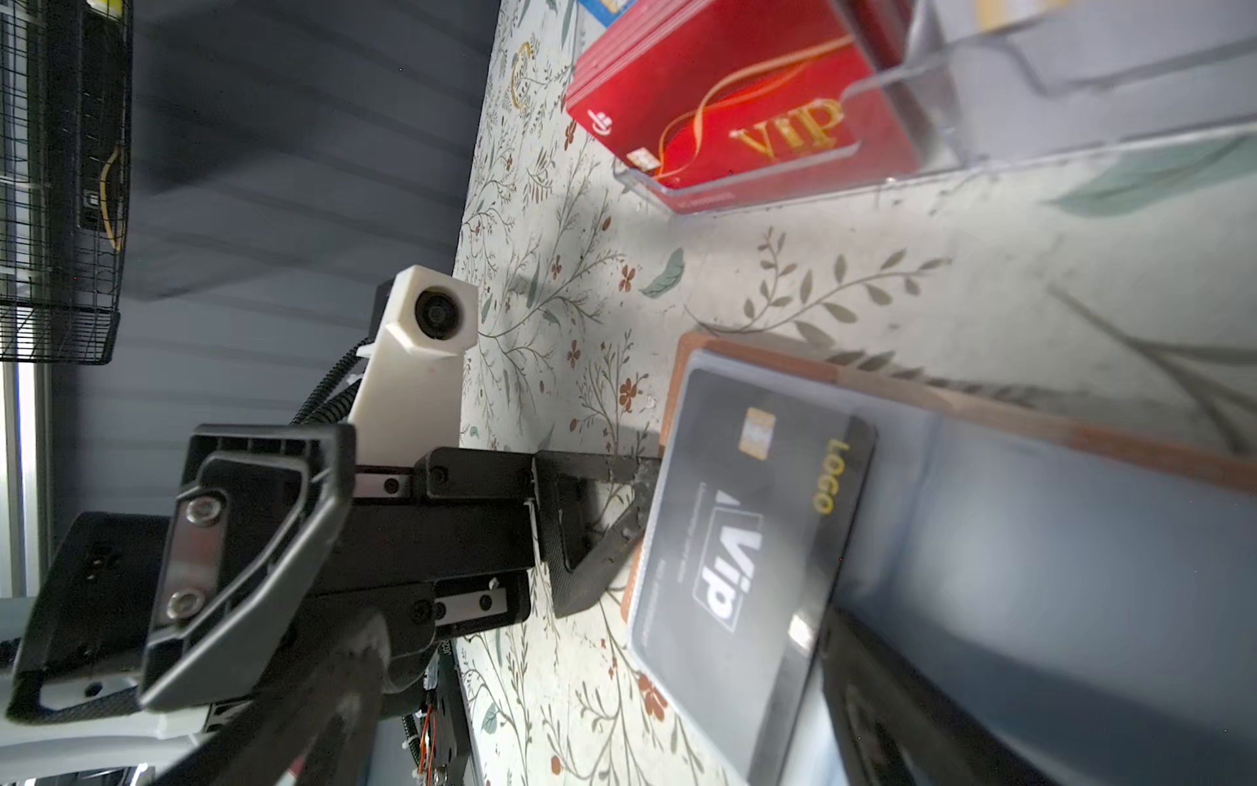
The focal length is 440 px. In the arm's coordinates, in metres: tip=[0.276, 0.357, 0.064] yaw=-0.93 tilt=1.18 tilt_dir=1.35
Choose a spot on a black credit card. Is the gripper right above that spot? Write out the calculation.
Black credit card: pixel (741, 545)
Spot straight below the gripper: (730, 616)
Gap right in the image ≈ 0.006 m
Gap up in the image ≈ 0.017 m
Image right, in the arm's axes = (cos(yaw), sin(yaw)) = (cos(-0.93), sin(-0.93)) = (0.598, -0.802)
Image up, in the arm's axes = (-sin(yaw), cos(yaw)) = (0.802, 0.598)
Move = gap right · image right + gap up · image up = 0.006 · (0.598, -0.802) + 0.017 · (0.802, 0.598) = (0.017, 0.005) m
Goal = tip + move = (0.276, 0.357) + (0.017, 0.005) = (0.293, 0.362) m
Length of the move = √(0.017² + 0.005²) = 0.018 m
Lined up (within 0.02 m)? 0.018 < 0.02, so yes
